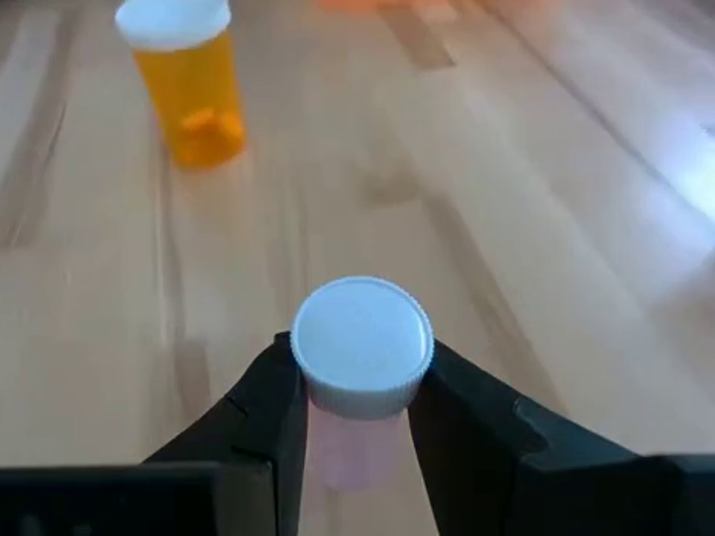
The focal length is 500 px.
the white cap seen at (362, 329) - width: 25 mm.
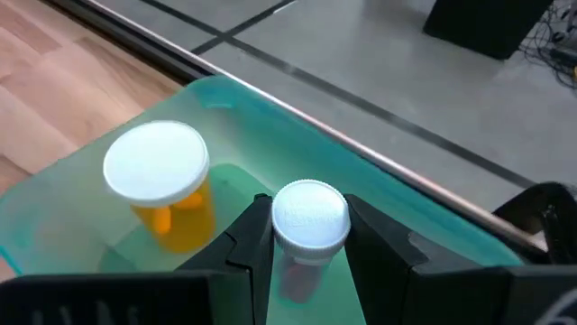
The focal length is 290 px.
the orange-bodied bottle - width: 40 mm.
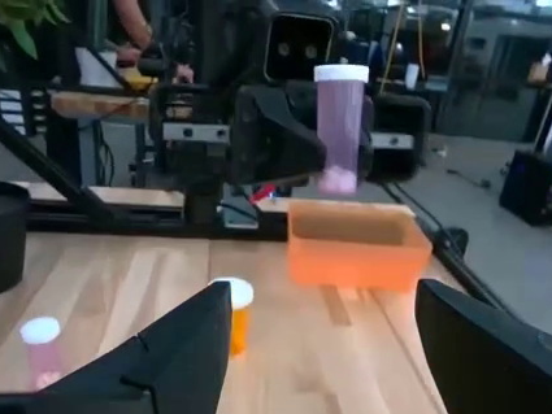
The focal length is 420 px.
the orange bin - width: 176 mm.
